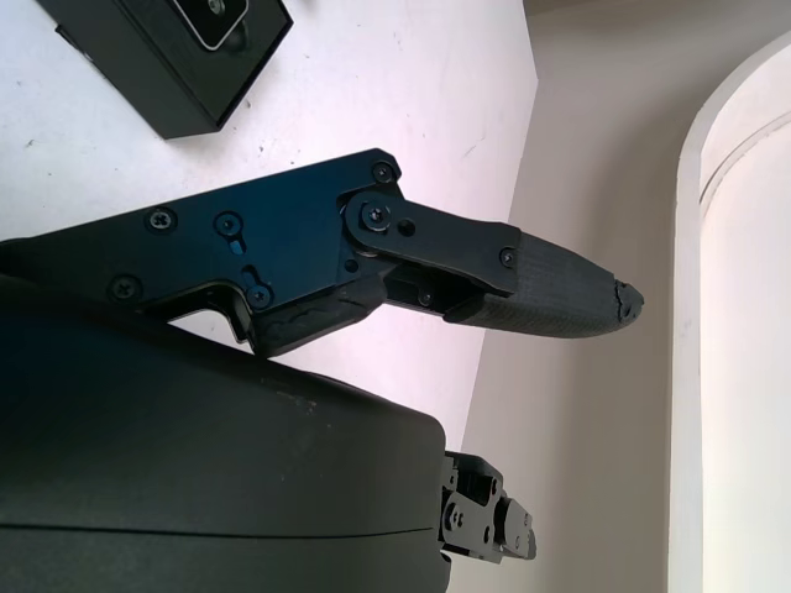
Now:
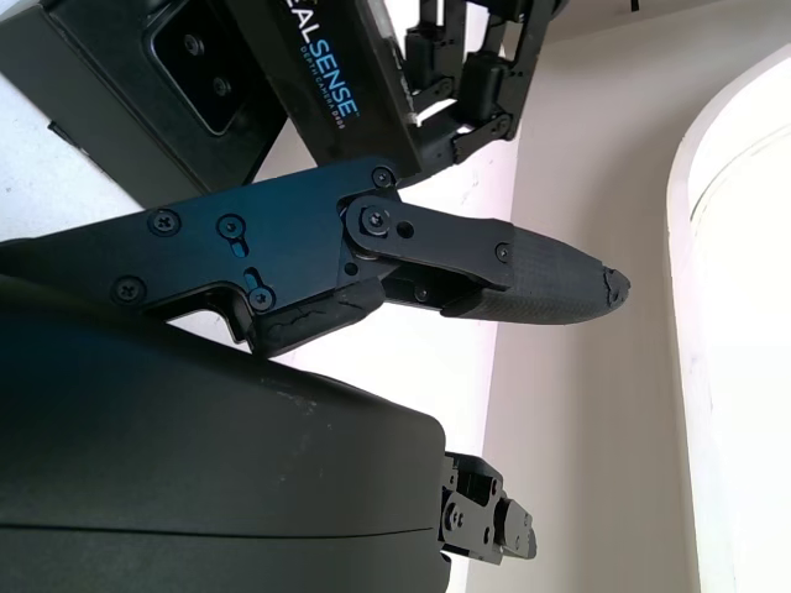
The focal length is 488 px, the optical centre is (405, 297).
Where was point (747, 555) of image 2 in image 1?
[717, 516]
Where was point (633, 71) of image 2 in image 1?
[659, 37]
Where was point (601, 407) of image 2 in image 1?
[592, 369]
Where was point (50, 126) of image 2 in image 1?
[57, 29]
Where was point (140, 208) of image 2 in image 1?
[140, 117]
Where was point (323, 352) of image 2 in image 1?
hidden
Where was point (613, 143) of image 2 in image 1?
[631, 112]
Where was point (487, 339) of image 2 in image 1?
hidden
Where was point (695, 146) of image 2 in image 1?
[711, 116]
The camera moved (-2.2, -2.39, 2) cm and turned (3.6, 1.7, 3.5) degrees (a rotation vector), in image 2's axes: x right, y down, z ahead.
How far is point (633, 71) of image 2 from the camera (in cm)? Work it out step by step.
Match in image 1: (659, 37)
Lens distortion: small
Without the rotation = (659, 37) rotated by (-3.6, -1.7, -3.5) degrees = (619, 65)
Parallax in x = 619 - 633 = -14 px
Pixels from centre = 619 - 405 = 214 px
Depth = (focal length * move right - pixels from centre * move ahead) / parallax = (488 * (-2.2) - 214 * 2) / (-14) = (-1073.6 - 428) / (-14) = -1501.6 / (-14) = 107.3 cm
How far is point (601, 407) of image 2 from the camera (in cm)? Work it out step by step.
Match in image 1: (592, 369)
Lens distortion: small
Without the rotation = (592, 369) rotated by (-3.6, -1.7, -3.5) degrees = (582, 389)
Parallax in x = 582 - 601 = -19 px
Pixels from centre = 582 - 405 = 177 px
Depth = (focal length * move right - pixels from centre * move ahead) / parallax = (488 * (-2.2) - 177 * 2) / (-19) = (-1073.6 - 354) / (-19) = -1427.6 / (-19) = 75.1 cm
